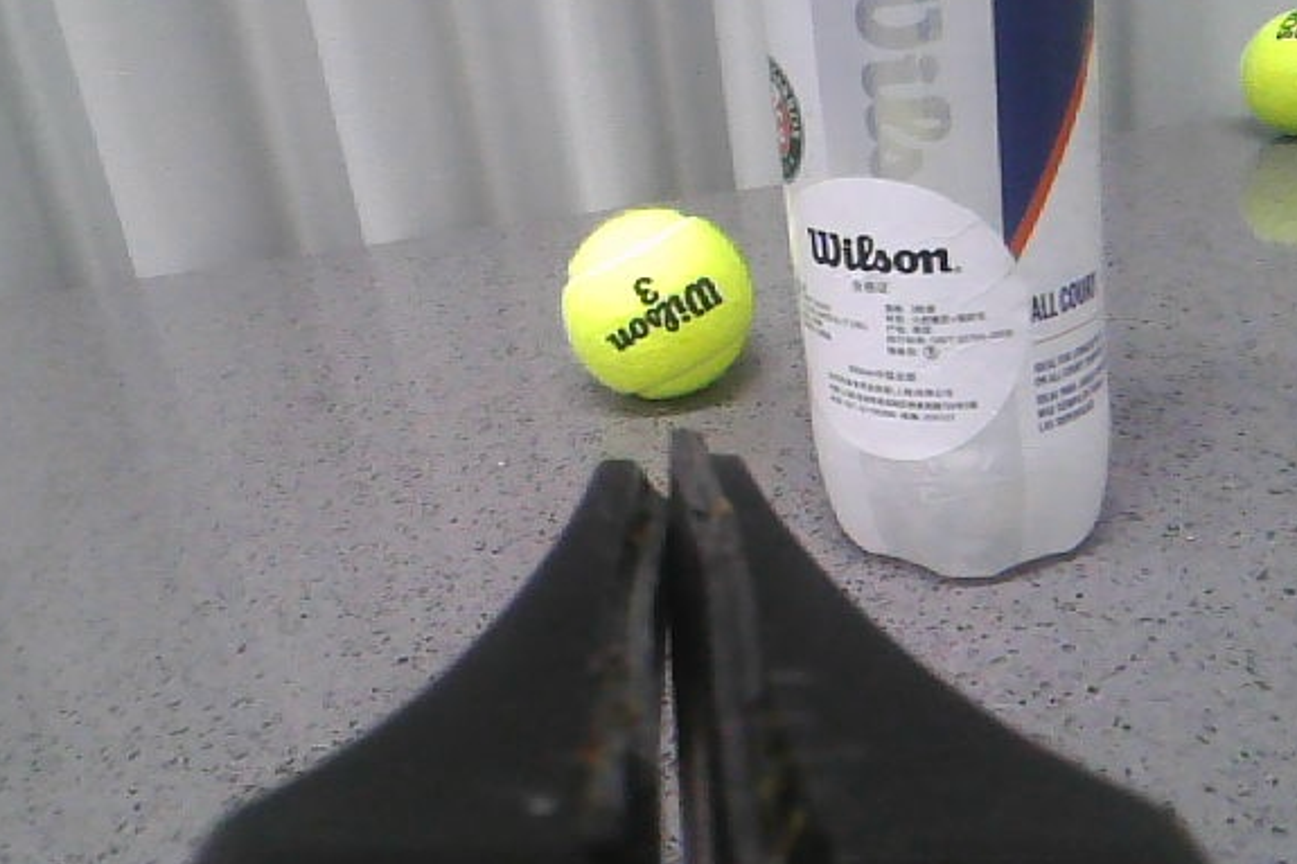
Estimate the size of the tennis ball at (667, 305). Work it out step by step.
Actual size ≈ 6.5 cm
Opposite edges: (567, 282), (750, 324)
Size in the image = sqrt((750 - 567)^2 + (324 - 282)^2) = 188 px
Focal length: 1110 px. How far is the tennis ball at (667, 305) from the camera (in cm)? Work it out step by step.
Depth = focal length * actual size / size in the image = 1110 * 6.5 / 188 = 38.4 cm
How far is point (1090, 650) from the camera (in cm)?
24.5
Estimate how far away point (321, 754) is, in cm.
25.1
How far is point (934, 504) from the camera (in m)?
0.267
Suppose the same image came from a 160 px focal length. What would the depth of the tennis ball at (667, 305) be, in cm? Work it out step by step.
Depth = focal length * actual size / size in the image = 160 * 6.5 / 188 = 5.5 cm
